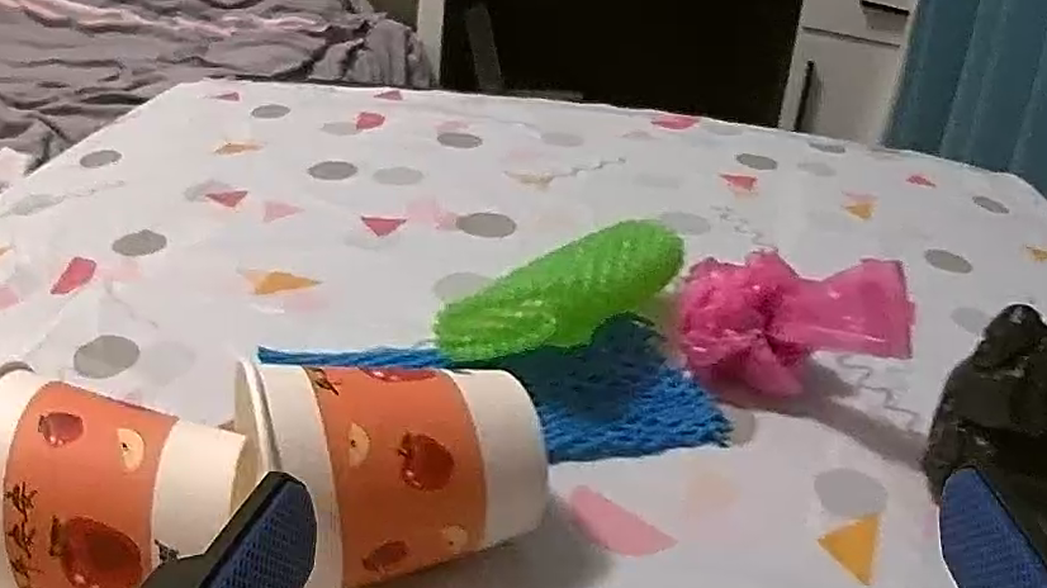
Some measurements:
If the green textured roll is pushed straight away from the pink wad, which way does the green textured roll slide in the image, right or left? left
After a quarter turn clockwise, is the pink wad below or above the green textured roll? below
